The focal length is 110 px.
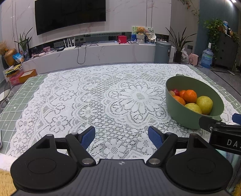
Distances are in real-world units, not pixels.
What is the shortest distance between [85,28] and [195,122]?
77.87 inches

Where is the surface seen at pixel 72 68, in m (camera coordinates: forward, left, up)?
(1.707, 0.794, 0.487)

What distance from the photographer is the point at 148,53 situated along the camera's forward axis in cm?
175.9

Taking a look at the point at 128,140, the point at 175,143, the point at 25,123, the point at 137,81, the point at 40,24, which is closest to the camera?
the point at 175,143

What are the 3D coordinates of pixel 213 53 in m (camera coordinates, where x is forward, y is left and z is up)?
(1.731, -2.029, 0.997)

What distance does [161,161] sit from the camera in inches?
2.31

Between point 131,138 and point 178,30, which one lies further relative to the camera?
point 178,30

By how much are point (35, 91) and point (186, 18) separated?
263.0cm

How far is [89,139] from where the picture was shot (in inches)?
4.66

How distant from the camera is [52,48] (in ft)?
5.526

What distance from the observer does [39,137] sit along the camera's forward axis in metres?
0.244

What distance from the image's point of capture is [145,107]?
34.3 cm

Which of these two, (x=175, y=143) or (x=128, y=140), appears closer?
(x=175, y=143)

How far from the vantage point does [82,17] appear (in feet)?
4.556

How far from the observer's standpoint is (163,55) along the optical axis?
62.00 inches

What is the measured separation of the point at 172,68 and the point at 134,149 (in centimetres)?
55.5

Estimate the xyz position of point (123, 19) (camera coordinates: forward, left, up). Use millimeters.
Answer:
(1586, -54, 1321)

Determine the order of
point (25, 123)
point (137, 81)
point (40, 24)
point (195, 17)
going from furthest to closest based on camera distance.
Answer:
1. point (195, 17)
2. point (40, 24)
3. point (137, 81)
4. point (25, 123)

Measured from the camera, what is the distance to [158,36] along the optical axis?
1.835 m

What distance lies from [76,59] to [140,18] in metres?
1.288

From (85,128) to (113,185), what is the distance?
259 millimetres

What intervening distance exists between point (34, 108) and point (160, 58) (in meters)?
1.730

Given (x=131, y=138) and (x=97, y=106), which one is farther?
(x=97, y=106)
